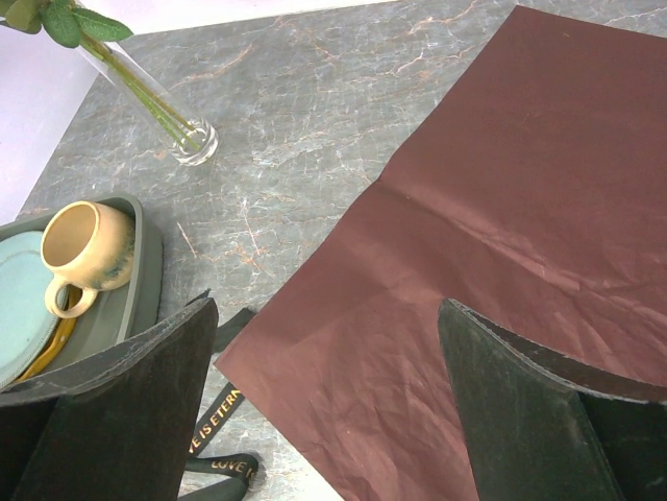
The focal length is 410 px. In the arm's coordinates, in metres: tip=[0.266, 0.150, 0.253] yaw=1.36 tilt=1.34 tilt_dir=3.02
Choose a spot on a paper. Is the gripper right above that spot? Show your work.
Paper: pixel (519, 208)
Going straight down, the gripper lands at: (425, 391)
Error right in the image ≈ 0.107 m
Error up in the image ≈ 0.160 m
Image right, in the arm's axes = (cos(yaw), sin(yaw)) = (cos(1.36), sin(1.36)) = (0.209, 0.978)
Image up, in the arm's axes = (-sin(yaw), cos(yaw)) = (-0.978, 0.209)
Move = error right * image right + error up * image up = 0.107 * (0.209, 0.978) + 0.160 * (-0.978, 0.209) = (-0.134, 0.138) m
Goal = tip + move = (0.266, 0.150) + (-0.134, 0.138) = (0.132, 0.288) m
Length of the move = sqrt((-0.134)^2 + 0.138^2) = 0.192 m
Lined up (within 0.02 m)? 0.192 >= 0.02, so no
